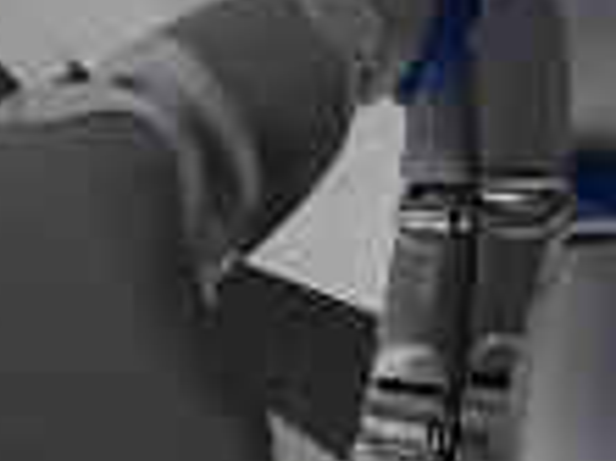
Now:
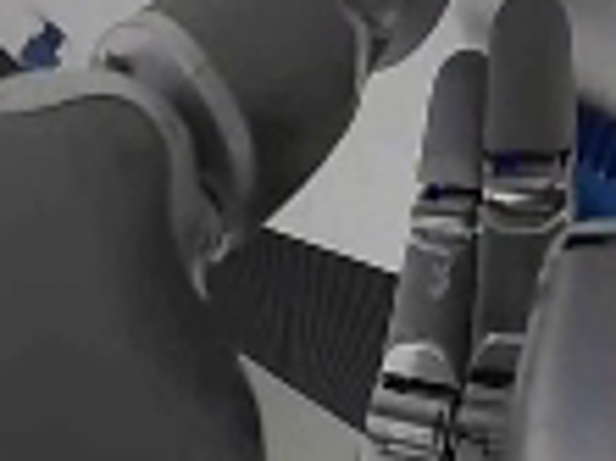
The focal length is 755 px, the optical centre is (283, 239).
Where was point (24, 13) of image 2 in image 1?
[49, 51]
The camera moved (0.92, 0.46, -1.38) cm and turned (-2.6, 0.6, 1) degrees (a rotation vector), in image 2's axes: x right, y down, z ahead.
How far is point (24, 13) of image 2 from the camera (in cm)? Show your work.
Same point in image 1: (49, 51)
Lens distortion: too large to triangulate
Depth ≈ 24.4 cm
